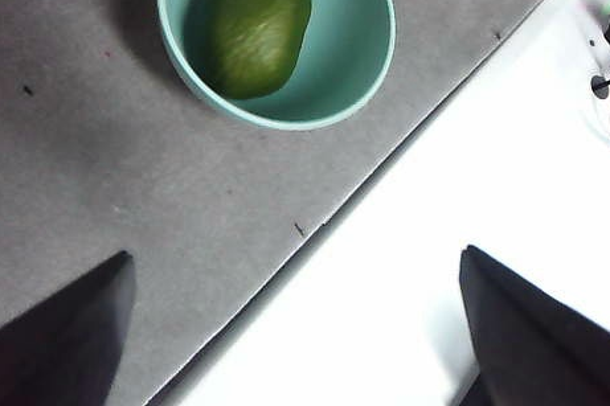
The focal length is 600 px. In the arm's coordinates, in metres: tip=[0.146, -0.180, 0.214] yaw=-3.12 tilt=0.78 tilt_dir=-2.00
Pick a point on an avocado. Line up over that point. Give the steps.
Avocado: pixel (252, 21)
Where the gripper would land: (143, 302)
Gap right in the picture: about 0.033 m
Gap up in the picture: about 0.131 m
Picture right, in the arm's axes = (cos(yaw), sin(yaw)) = (cos(-3.12), sin(-3.12)) = (-1.000, -0.022)
Picture up, in the arm's axes = (-sin(yaw), cos(yaw)) = (0.022, -1.000)
Move = gap right * picture right + gap up * picture up = 0.033 * (-1.000, -0.022) + 0.131 * (0.022, -1.000) = (-0.030, -0.132) m
New position = tip + move = (0.146, -0.180) + (-0.030, -0.132) = (0.116, -0.312) m
Distance to move = sqrt((-0.030)^2 + (-0.132)^2) = 0.135 m
Lined up before moving (within 0.02 m)? 0.135 >= 0.02, so no
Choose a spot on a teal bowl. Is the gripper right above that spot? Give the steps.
Teal bowl: pixel (363, 68)
Where the gripper would land: (143, 302)
Gap right in the picture: about 0.099 m
Gap up in the picture: about 0.121 m
Picture right, in the arm's axes = (cos(yaw), sin(yaw)) = (cos(-3.12), sin(-3.12)) = (-1.000, -0.022)
Picture up, in the arm's axes = (-sin(yaw), cos(yaw)) = (0.022, -1.000)
Move = gap right * picture right + gap up * picture up = 0.099 * (-1.000, -0.022) + 0.121 * (0.022, -1.000) = (-0.096, -0.123) m
New position = tip + move = (0.146, -0.180) + (-0.096, -0.123) = (0.050, -0.303) m
Distance to move = sqrt((-0.096)^2 + (-0.123)^2) = 0.156 m
Lined up (within 0.02 m)? 0.156 >= 0.02, so no
